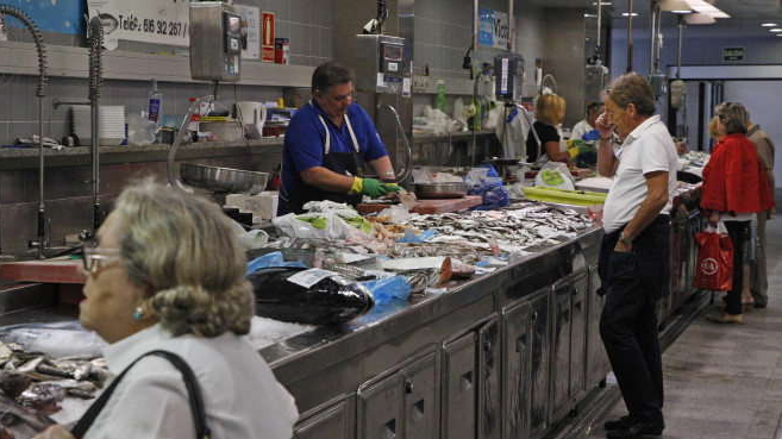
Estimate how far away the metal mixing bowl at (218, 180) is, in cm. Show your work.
Edge pixels: (179, 175), (267, 185)
Real span ≈ 33.5 cm
Apparent span = √((267 − 179)² + (185 − 175)²) = 89 px
Focal length ≈ 1050 px
Distance from the camera = focal length × real span / apparent span = 1050 × 33.5 / 89 = 395.2 cm
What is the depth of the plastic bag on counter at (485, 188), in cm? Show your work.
Edge pixels: (475, 167), (496, 209)
Real span ≈ 28.0 cm
Apparent span = √((496 − 475)² + (209 − 167)²) = 47 px
Distance from the camera = focal length × real span / apparent span = 1050 × 28.0 / 47 = 625.5 cm
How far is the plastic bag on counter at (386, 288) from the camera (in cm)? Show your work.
Edge pixels: (369, 291), (411, 283)
Real span ≈ 14.1 cm
Apparent span = √((411 − 369)² + (291 − 283)²) = 43 px
Distance from the camera = focal length × real span / apparent span = 1050 × 14.1 / 43 = 344.3 cm
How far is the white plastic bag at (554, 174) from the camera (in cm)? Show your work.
Edge pixels: (535, 175), (574, 180)
Real span ≈ 26.9 cm
Apparent span = √((574 − 535)² + (180 − 175)²) = 39 px
Distance from the camera = focal length × real span / apparent span = 1050 × 26.9 / 39 = 724.2 cm
